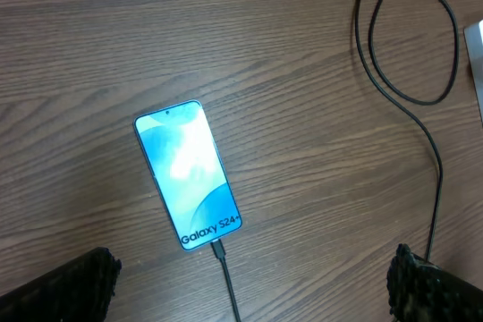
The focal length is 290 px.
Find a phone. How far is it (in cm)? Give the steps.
Pixel: (171, 129)
Edges: (164, 108), (214, 239)
Size in pixels = sqrt((214 - 164)^2 + (239 - 108)^2) = 140 px
Actual size ≈ 15.6 cm
Distance = focal length * actual size / size in pixels = 290 * 15.6 / 140 = 32.3 cm
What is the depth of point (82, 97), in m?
0.30
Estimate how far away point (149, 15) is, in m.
0.32
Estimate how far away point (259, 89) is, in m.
0.36
